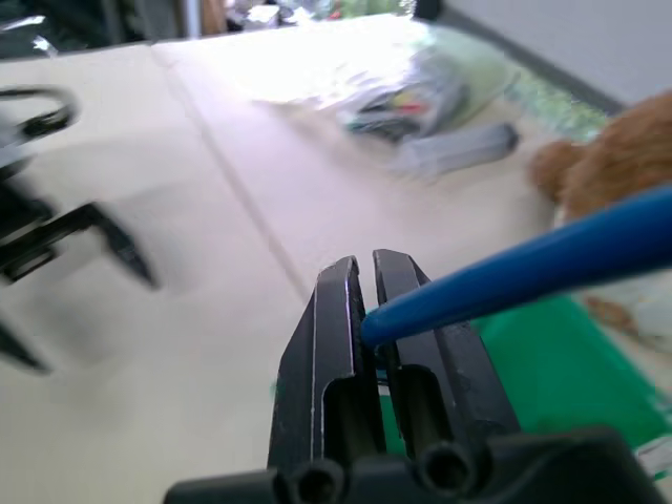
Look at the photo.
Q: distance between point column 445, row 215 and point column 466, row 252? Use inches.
~1.9 in
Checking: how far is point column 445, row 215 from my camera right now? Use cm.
~41.2 cm
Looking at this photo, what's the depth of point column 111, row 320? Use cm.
~26.2 cm
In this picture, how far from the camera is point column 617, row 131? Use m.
~0.295 m
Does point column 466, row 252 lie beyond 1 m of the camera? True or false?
false
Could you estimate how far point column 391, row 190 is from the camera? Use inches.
~16.5 in
